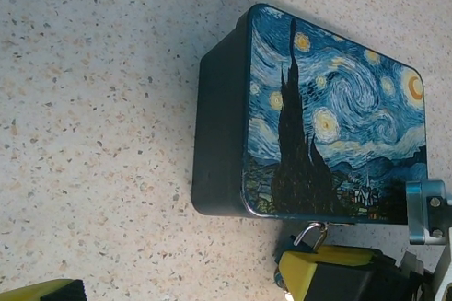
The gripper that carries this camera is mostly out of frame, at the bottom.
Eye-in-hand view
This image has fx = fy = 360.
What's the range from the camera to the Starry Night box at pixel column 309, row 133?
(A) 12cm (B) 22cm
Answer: B
